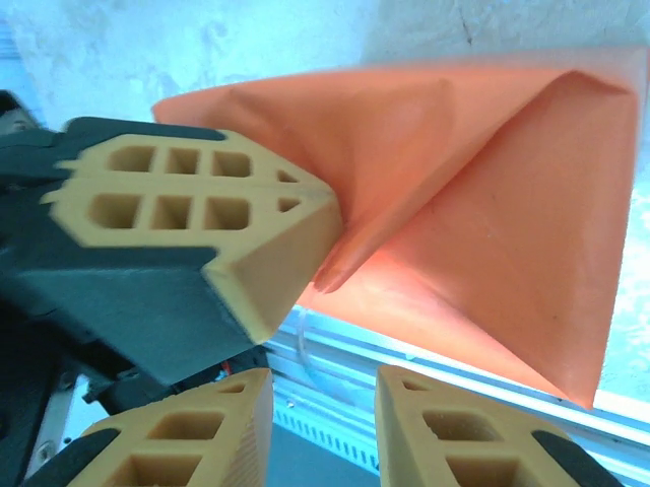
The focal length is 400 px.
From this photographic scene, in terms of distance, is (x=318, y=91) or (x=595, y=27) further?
(x=595, y=27)

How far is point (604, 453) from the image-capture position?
254 millimetres

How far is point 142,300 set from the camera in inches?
3.18

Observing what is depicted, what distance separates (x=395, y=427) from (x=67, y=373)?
0.09m

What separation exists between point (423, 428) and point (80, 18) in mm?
523

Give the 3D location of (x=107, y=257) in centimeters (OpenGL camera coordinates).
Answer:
(-4.1, -0.3, -7.5)

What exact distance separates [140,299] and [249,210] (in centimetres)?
3.1

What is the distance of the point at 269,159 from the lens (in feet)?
0.35

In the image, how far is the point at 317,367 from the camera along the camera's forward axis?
1.327 feet

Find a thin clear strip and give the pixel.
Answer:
(304, 339)

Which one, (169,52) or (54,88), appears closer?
(169,52)

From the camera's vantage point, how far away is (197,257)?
8.0 cm

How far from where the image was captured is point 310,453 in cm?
47.5

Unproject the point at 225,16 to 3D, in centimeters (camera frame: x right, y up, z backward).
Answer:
(-7.4, 17.1, -30.3)

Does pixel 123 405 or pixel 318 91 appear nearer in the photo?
pixel 318 91

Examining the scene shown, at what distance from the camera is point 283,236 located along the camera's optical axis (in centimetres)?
9.1

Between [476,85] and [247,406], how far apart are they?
3.15 inches

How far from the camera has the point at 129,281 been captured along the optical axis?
7.6cm
